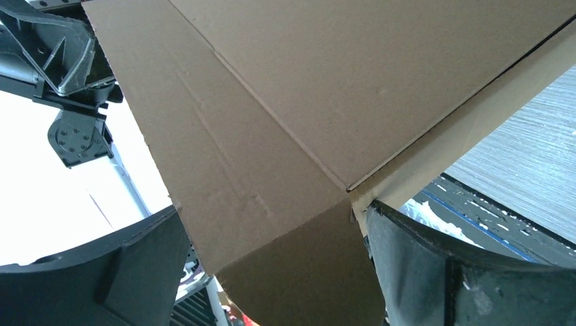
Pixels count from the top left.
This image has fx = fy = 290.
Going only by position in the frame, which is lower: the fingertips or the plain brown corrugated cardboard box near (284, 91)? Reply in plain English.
The fingertips are lower in the frame.
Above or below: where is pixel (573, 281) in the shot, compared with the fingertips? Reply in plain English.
Pixel (573, 281) appears below the fingertips in the shot.
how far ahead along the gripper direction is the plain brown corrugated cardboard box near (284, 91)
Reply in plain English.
Ignoring sideways offset, the plain brown corrugated cardboard box near (284, 91) is ahead of the fingertips along the tool axis by 3.1 cm.
